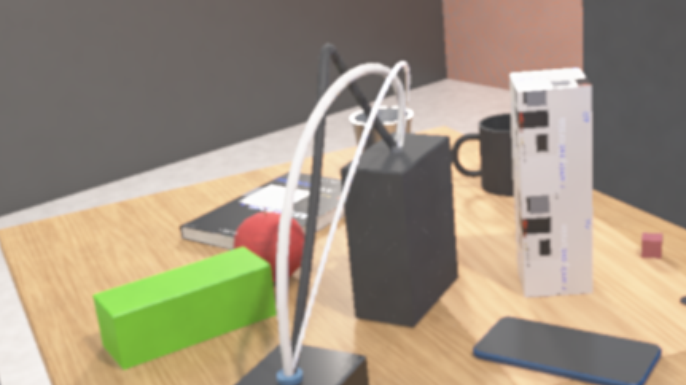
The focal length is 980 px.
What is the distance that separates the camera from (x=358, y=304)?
951 mm

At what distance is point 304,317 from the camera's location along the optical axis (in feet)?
2.617

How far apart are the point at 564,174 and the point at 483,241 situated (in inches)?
8.19

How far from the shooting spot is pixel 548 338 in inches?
34.37

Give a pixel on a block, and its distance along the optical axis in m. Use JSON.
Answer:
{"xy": [183, 306], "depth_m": 0.928}

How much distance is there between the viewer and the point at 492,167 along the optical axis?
4.018 ft

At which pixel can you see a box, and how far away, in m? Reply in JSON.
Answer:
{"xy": [553, 182], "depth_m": 0.922}

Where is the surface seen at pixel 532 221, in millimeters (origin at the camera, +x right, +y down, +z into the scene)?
(183, 29, 938)

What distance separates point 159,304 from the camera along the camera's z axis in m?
0.915

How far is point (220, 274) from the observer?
0.956m

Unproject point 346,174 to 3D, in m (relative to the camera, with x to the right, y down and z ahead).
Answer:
(0.003, -0.017, 0.904)

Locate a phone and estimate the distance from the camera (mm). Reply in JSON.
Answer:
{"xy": [570, 353], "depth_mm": 844}

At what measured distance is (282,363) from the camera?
821mm

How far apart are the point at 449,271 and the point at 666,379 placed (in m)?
0.259

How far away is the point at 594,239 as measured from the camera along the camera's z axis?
1082 mm
